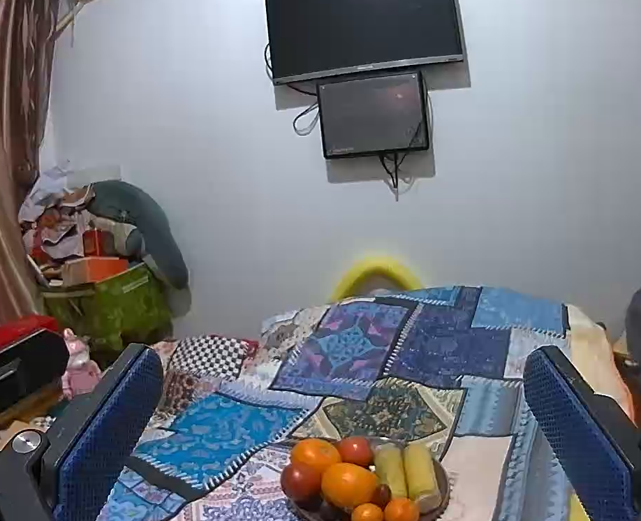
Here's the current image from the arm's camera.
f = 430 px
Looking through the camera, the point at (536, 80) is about 4 ft away.
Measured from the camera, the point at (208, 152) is 6 ft away.
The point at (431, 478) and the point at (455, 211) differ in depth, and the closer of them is the point at (431, 478).
